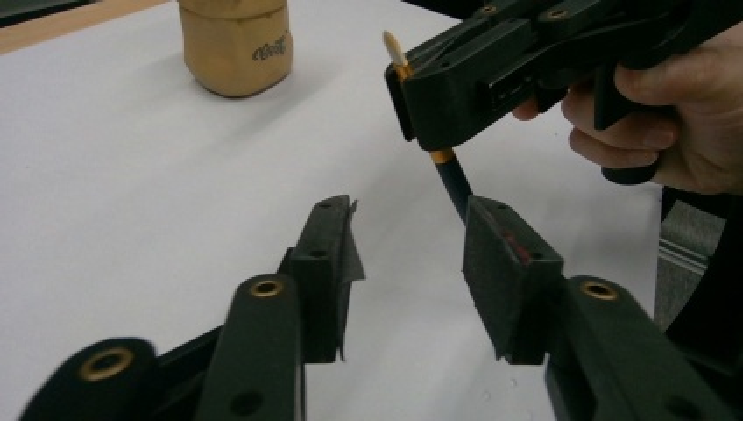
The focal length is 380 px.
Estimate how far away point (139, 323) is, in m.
0.17
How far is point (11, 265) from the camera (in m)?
0.19
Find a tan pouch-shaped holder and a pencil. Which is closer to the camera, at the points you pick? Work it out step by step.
Tan pouch-shaped holder: pixel (239, 46), depth ≈ 27.0 cm
Pencil: pixel (449, 171), depth ≈ 12.3 cm
Depths: 12.3 < 27.0
Closer to the camera: pencil
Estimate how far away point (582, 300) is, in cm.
6.7
